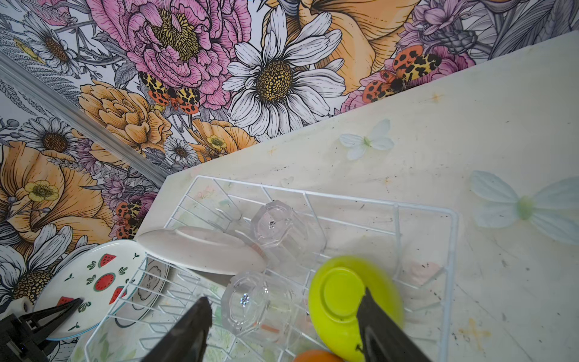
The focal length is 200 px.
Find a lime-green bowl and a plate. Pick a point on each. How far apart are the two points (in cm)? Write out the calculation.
Lime-green bowl: at (342, 279), depth ≈ 22.5 cm
Plate: at (93, 278), depth ≈ 45.5 cm
Difference across the image ≈ 50.1 cm
Depth difference = 45.5 - 22.5 = 23.0 cm
Total distance = √(difference across the image² + depth difference²) = √(50.1² + 23.0²) = 55.1 cm
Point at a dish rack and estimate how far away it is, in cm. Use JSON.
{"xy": [405, 235], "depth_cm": 29.4}
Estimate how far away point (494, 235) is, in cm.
24.7
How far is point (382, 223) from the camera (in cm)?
31.8
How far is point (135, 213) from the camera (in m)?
0.770
